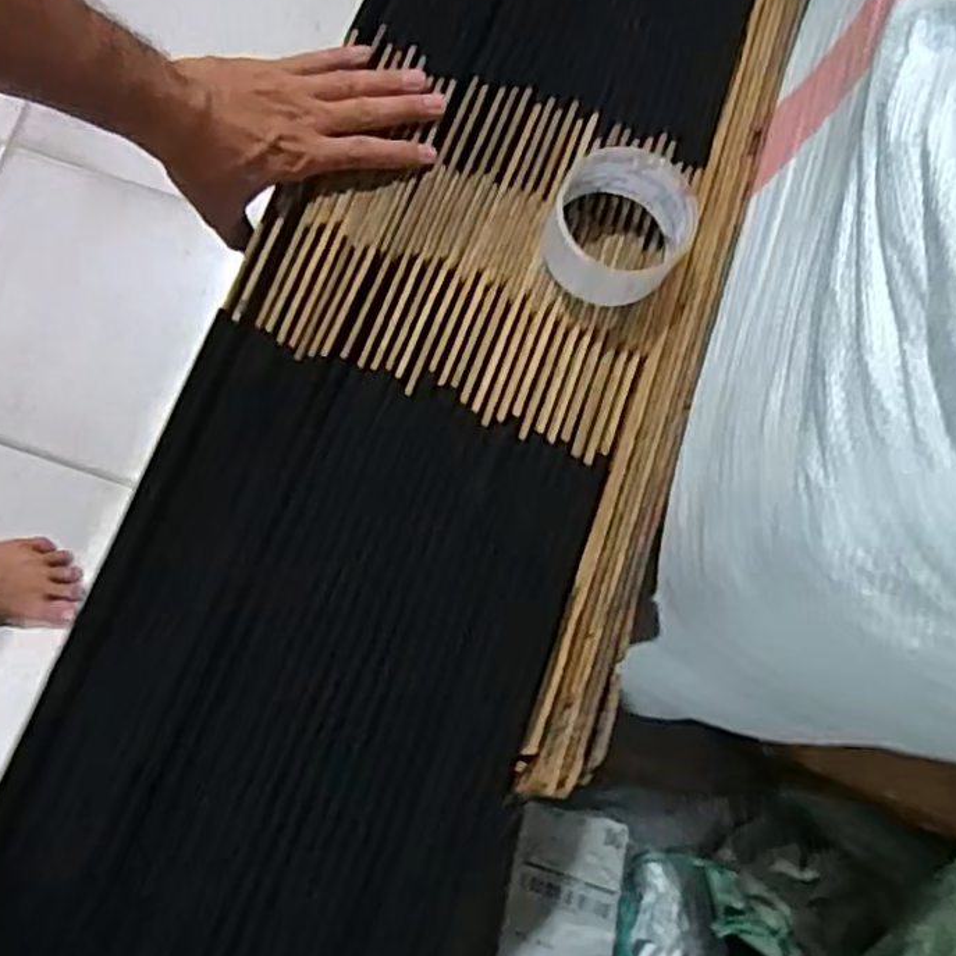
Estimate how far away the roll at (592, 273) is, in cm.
51.7
